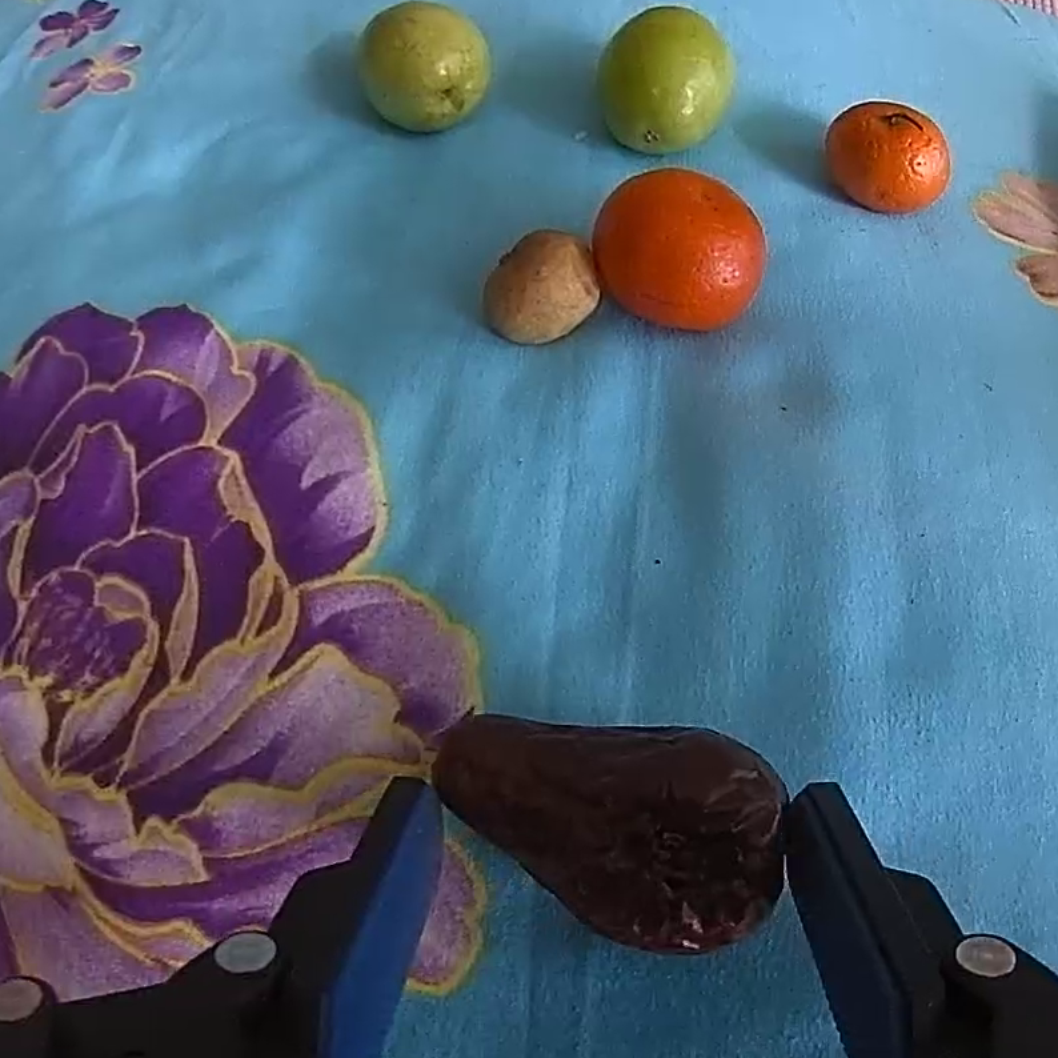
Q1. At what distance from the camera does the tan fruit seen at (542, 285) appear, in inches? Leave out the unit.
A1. 6.4

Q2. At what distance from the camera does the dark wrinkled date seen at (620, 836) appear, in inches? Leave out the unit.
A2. 4.2

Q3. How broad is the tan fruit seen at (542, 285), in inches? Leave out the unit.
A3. 1.0

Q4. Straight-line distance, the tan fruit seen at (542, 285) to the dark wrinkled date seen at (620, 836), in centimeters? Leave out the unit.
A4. 11.2

